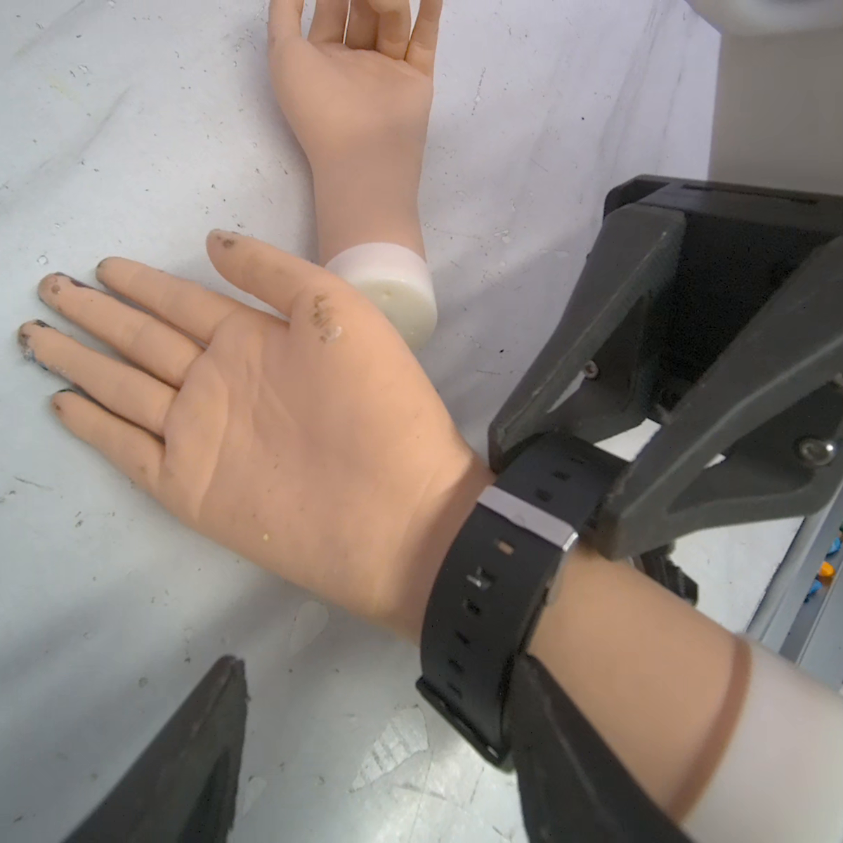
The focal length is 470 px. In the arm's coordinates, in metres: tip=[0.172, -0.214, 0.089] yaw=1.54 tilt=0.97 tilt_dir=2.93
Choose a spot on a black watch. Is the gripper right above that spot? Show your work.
Black watch: pixel (491, 597)
Spot straight below the gripper: (326, 682)
Error right in the image: about 0.020 m
Error up in the image: about 0.015 m
Image right, in the arm's axes = (cos(yaw), sin(yaw)) = (cos(1.54), sin(1.54)) = (0.031, 1.000)
Image up, in the arm's axes = (-sin(yaw), cos(yaw)) = (-1.000, 0.031)
Move = error right * image right + error up * image up = 0.020 * (0.031, 1.000) + 0.015 * (-1.000, 0.031) = (-0.014, 0.020) m
Goal = tip + move = (0.172, -0.214) + (-0.014, 0.020) = (0.158, -0.194) m
Distance to move = sqrt((-0.014)^2 + 0.020^2) = 0.024 m
Lined up (within 0.02 m)? 0.024 >= 0.02, so no
